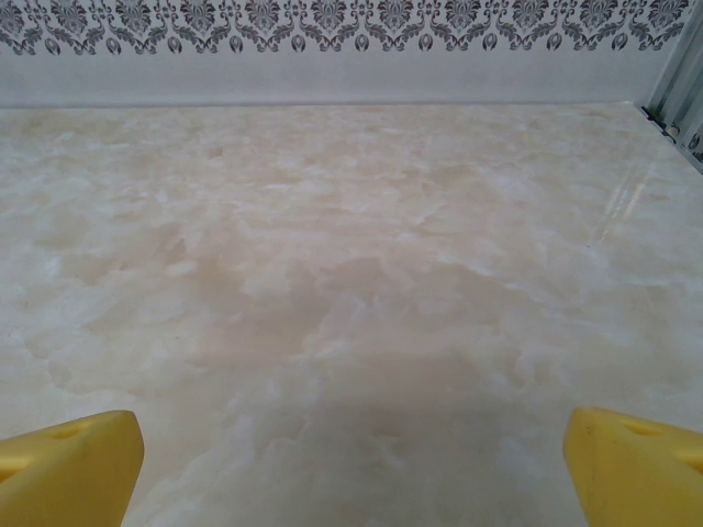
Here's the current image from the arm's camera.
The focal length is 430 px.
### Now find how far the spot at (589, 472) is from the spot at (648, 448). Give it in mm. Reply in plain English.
Straight-line distance, the spot at (648, 448) to the spot at (589, 472): 18 mm.

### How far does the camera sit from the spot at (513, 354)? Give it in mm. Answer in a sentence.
The estimated depth of the spot at (513, 354) from the camera is 211 mm.

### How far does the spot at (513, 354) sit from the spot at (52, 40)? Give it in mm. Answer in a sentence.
From the spot at (52, 40) to the spot at (513, 354) it is 492 mm.

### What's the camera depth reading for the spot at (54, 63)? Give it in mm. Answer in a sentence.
The z-distance from the camera to the spot at (54, 63) is 424 mm.

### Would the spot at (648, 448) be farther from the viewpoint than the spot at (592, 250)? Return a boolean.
false

